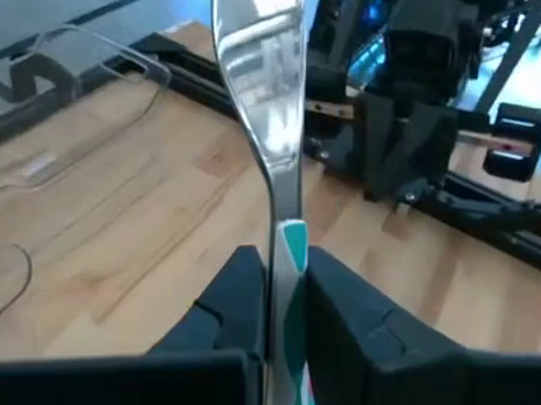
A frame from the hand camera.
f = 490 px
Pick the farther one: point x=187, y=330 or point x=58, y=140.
point x=58, y=140

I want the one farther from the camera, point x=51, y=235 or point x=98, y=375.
point x=51, y=235

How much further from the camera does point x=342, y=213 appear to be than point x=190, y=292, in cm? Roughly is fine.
11 cm

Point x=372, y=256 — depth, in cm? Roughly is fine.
51 cm

